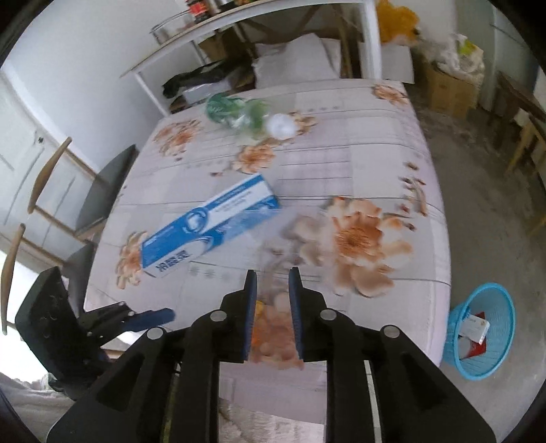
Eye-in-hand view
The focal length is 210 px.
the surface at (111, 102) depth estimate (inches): 38.9
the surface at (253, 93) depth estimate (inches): 18.0
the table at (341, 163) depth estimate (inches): 10.6
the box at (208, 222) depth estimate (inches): 9.6
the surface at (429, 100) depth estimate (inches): 33.6
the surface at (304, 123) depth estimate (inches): 13.3
